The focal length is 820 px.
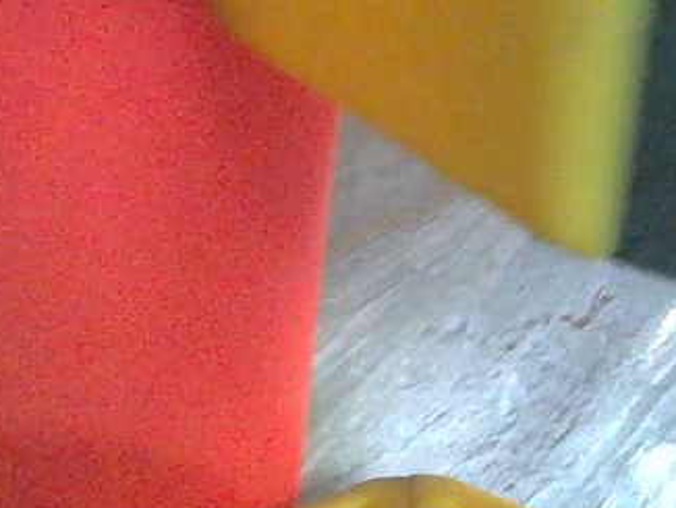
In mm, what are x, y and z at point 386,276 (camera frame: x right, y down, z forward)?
(6, 3, 97)

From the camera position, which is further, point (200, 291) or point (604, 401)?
point (604, 401)

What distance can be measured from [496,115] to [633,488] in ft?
0.471

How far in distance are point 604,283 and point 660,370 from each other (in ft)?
0.127

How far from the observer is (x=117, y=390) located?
0.245 ft

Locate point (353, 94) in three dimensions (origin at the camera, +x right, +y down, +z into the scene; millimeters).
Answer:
(1, -11, 57)

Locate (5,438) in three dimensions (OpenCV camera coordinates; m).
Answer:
(-0.027, 0.015, 0.069)

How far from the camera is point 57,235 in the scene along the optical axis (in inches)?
2.65

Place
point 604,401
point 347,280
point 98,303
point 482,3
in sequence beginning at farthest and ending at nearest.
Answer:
point 604,401, point 347,280, point 98,303, point 482,3

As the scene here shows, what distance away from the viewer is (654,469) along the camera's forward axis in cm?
17.5

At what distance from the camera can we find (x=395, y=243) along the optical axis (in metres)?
0.096

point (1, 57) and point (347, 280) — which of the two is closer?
point (1, 57)

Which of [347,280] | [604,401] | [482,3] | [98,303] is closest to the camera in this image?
[482,3]

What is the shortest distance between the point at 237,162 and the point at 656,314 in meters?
0.107

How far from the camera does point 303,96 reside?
0.081m

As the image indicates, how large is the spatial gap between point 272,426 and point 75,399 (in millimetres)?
24

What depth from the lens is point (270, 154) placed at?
0.261 feet

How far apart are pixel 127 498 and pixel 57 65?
0.132 ft

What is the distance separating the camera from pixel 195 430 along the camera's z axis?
0.270 ft

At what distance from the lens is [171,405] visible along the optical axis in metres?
0.079

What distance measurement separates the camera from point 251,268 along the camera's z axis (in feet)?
0.268

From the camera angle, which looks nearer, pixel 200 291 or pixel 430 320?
pixel 200 291
